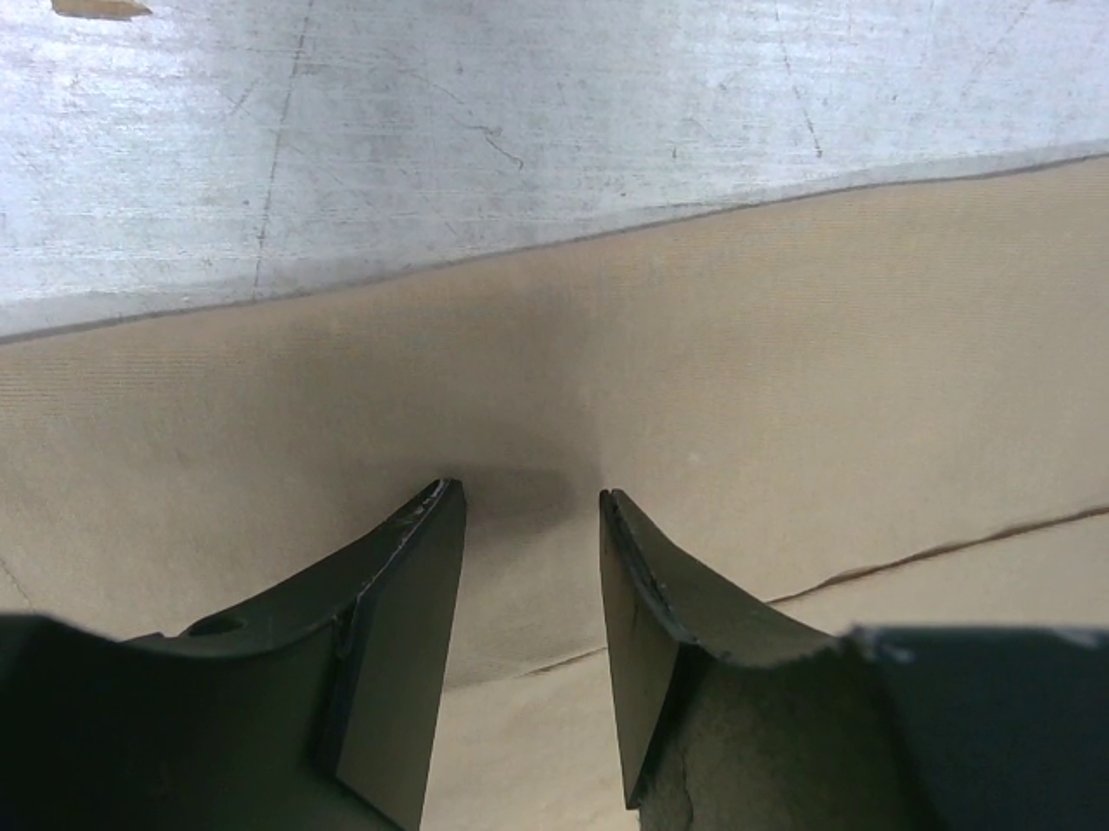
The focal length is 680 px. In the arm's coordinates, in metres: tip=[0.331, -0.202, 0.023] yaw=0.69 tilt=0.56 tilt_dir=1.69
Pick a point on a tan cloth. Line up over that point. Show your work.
Tan cloth: at (837, 381)
Where the gripper would land: (519, 485)
Offset right in the picture: about 0.082 m
Offset up in the picture: about 0.016 m
Picture right, in the arm's axes = (cos(yaw), sin(yaw)) = (cos(0.69), sin(0.69)) = (0.771, 0.637)
Picture up, in the arm's axes = (-sin(yaw), cos(yaw)) = (-0.637, 0.771)
Move = offset right * picture right + offset up * picture up = 0.082 * (0.771, 0.637) + 0.016 * (-0.637, 0.771) = (0.053, 0.065) m
New position = tip + move = (0.331, -0.202) + (0.053, 0.065) = (0.384, -0.137) m
Length of the move = sqrt(0.053^2 + 0.065^2) = 0.084 m
Lined up already (within 0.02 m)? 0.084 >= 0.02, so no
